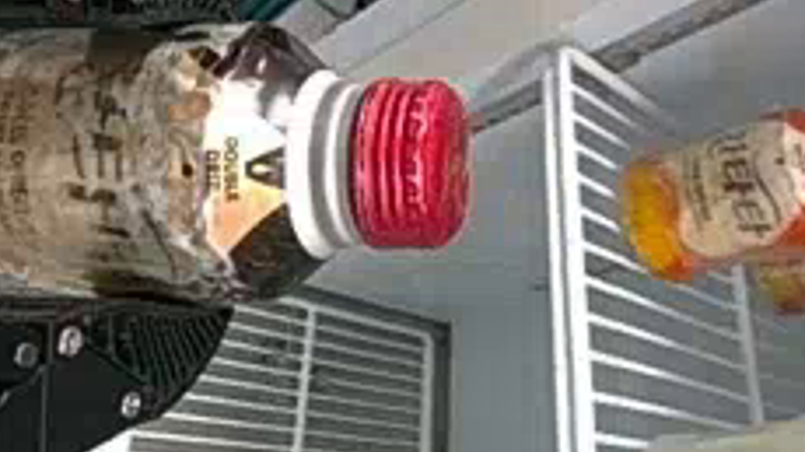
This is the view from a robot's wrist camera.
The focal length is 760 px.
How wide is the red cap, so I know how far to open the claw?
(a) 16 mm (b) 27 mm
b
What's the range from the camera to the red cap?
(a) 352 mm (b) 766 mm (c) 162 mm (d) 74 mm
c
